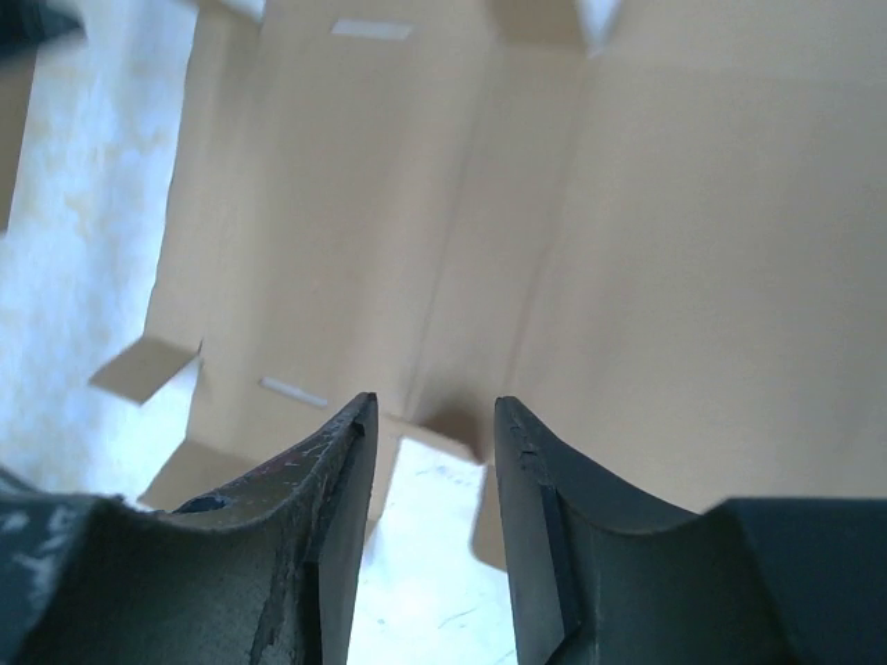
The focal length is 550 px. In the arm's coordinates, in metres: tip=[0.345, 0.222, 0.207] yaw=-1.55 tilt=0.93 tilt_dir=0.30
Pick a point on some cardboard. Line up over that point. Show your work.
Cardboard: pixel (453, 215)
Going straight down, the gripper lands at: (545, 371)
Gap right in the picture ≈ -0.058 m
Gap up in the picture ≈ 0.098 m
Picture right, in the arm's axes = (cos(yaw), sin(yaw)) = (cos(-1.55), sin(-1.55)) = (0.021, -1.000)
Picture up, in the arm's axes = (-sin(yaw), cos(yaw)) = (1.000, 0.021)
Move = gap right × picture right + gap up × picture up = -0.058 × (0.021, -1.000) + 0.098 × (1.000, 0.021) = (0.097, 0.060) m
Target = tip + move = (0.345, 0.222) + (0.097, 0.060) = (0.442, 0.282) m
Length of the move = √(0.097² + 0.060²) = 0.114 m
Lined up to begin with (within 0.02 m)? 0.114 ≥ 0.02, so no
